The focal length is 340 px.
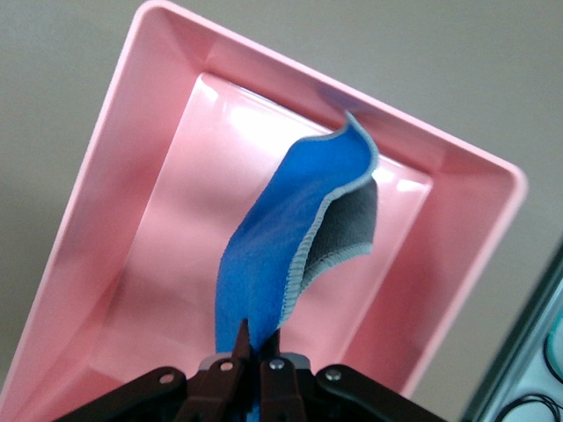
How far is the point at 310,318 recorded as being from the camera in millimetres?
312

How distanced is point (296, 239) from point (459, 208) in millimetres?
156

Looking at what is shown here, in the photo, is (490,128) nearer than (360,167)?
No

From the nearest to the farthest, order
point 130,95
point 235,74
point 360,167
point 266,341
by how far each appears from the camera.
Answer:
point 266,341 < point 360,167 < point 130,95 < point 235,74

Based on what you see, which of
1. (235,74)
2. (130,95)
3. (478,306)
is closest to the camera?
(130,95)

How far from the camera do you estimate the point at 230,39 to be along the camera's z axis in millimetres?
189

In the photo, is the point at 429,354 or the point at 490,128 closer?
the point at 429,354

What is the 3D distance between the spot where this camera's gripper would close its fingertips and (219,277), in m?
0.050

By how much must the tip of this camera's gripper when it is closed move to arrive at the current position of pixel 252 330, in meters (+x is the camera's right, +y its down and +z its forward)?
(-0.003, -0.010, -0.020)

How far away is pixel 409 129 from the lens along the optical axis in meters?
0.203

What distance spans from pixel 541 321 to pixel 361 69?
27.9 centimetres

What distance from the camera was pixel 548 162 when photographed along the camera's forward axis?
0.955 feet

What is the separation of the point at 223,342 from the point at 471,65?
286mm

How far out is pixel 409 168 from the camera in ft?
0.953

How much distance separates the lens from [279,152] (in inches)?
11.30

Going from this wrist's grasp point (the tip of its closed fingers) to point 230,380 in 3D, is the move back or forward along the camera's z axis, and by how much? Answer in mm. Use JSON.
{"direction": "back", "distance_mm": 56}

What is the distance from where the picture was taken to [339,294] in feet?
1.014

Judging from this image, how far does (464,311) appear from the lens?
1.023 feet

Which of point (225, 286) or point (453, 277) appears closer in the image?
point (225, 286)

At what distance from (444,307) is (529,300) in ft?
0.505

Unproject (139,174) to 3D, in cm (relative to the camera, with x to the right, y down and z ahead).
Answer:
(-11.1, -2.9, 26.1)

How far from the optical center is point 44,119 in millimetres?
289

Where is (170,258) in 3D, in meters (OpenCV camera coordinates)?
(-0.101, 0.041, 0.302)

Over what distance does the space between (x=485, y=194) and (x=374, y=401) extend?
0.176m

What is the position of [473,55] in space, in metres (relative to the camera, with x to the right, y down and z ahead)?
(0.157, -0.130, 0.279)

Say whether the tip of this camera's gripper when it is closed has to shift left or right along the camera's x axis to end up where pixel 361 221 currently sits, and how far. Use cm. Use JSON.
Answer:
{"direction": "right", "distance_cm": 5.1}

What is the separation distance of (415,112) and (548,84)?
113 mm
